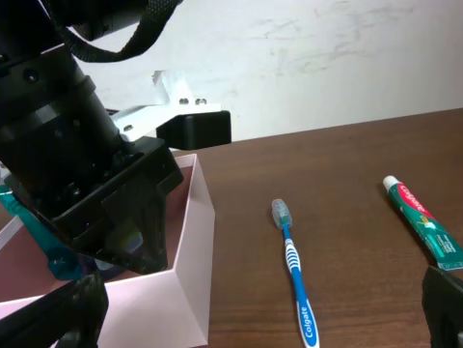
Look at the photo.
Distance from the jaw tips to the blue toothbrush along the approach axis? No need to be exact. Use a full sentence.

The forward offset of the blue toothbrush from the gripper's fingertips along the tool axis is 24 cm.

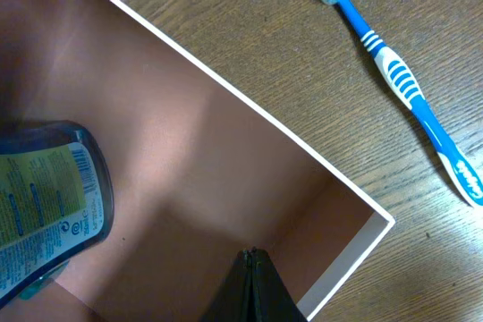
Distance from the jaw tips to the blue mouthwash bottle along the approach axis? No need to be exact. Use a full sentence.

The forward offset of the blue mouthwash bottle from the gripper's fingertips along the tool axis is 5 cm.

